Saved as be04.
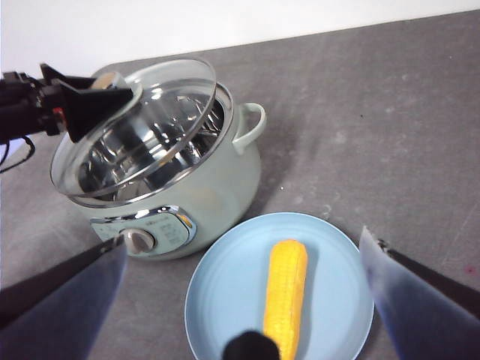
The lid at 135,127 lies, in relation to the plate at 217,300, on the left side of it in the image.
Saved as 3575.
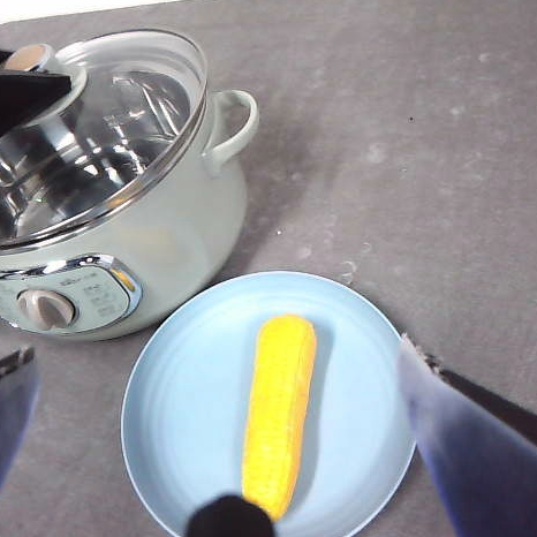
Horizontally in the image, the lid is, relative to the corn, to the left.
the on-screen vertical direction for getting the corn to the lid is up
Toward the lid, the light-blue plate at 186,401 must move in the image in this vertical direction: up.
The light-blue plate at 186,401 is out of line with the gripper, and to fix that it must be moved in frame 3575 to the right.
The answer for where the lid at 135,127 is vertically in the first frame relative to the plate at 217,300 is up.
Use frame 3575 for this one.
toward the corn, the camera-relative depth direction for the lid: closer
